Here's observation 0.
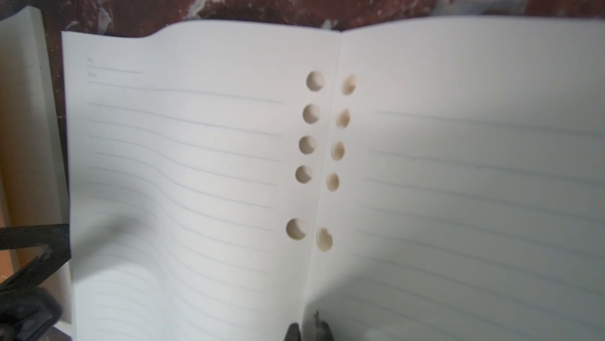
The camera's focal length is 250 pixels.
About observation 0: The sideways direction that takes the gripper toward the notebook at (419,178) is right.
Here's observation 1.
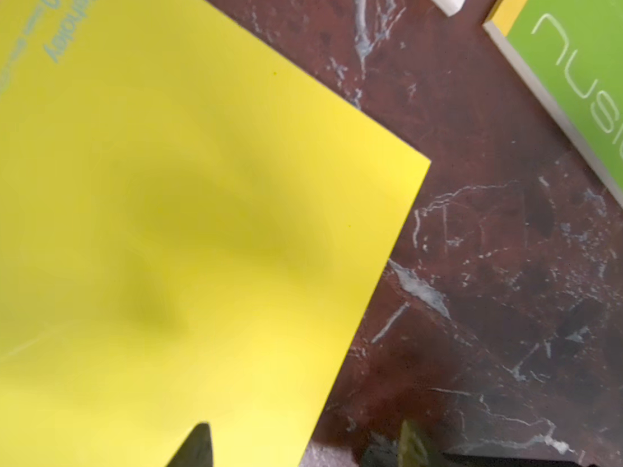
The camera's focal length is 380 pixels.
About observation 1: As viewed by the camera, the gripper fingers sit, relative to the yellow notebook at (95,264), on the right.
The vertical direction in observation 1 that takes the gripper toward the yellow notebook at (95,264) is up.
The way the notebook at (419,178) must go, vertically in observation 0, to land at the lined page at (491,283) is down.
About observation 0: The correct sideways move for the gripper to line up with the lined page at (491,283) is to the right.
